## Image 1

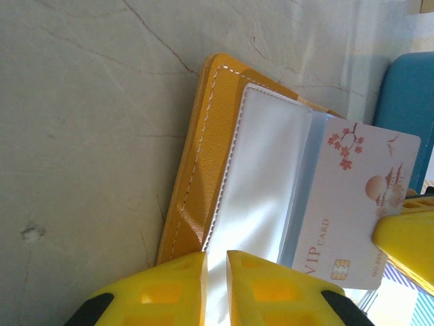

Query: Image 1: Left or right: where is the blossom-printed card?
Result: Right
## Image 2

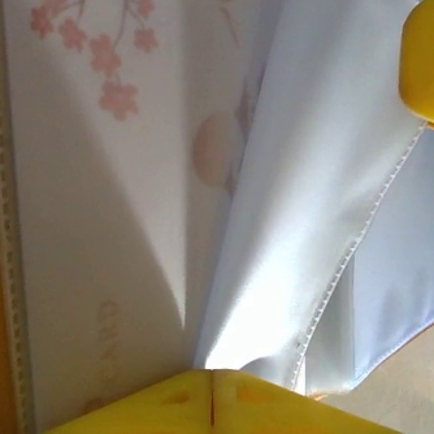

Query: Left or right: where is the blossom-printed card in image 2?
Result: Left
